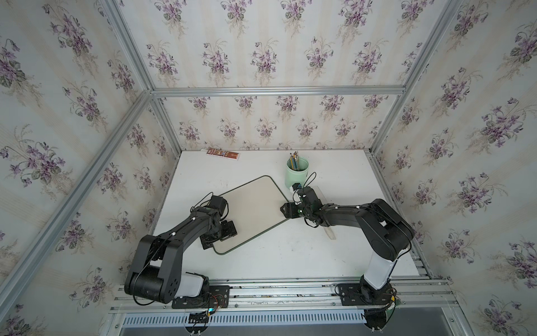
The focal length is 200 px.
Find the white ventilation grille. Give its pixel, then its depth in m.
(127, 320), 0.703 m
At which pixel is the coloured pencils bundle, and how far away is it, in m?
(294, 158), 0.953 m
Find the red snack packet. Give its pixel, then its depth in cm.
(227, 154), 120.0 cm
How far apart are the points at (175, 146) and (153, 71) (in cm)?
42.1
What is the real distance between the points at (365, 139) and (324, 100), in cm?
39.3
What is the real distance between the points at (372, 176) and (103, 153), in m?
1.202
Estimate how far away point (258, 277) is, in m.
0.790
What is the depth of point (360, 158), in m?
1.211
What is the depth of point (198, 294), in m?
0.629
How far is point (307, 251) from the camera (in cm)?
85.9
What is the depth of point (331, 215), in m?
0.659
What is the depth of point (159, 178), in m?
1.070
